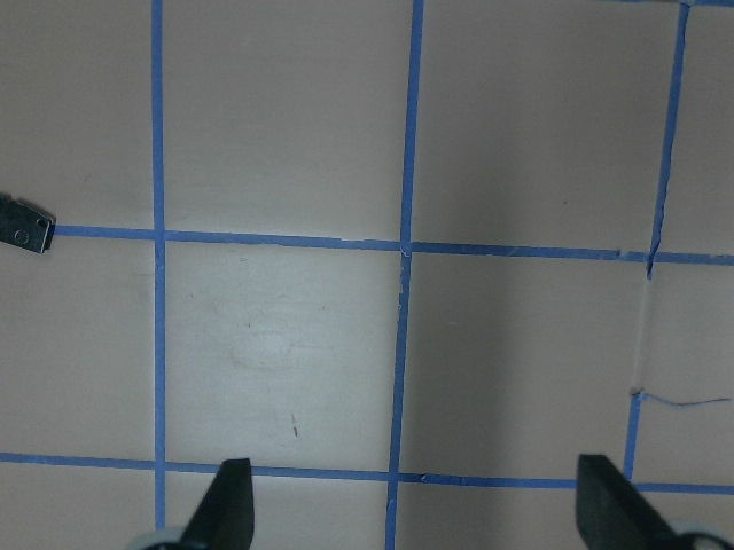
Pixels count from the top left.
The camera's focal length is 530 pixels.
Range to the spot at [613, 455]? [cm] 54.5 cm
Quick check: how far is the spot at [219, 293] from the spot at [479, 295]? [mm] 256 mm
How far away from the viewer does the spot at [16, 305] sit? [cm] 52.7 cm
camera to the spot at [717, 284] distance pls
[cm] 52.0 cm
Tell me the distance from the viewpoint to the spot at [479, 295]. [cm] 52.3 cm
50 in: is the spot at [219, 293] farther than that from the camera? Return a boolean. false
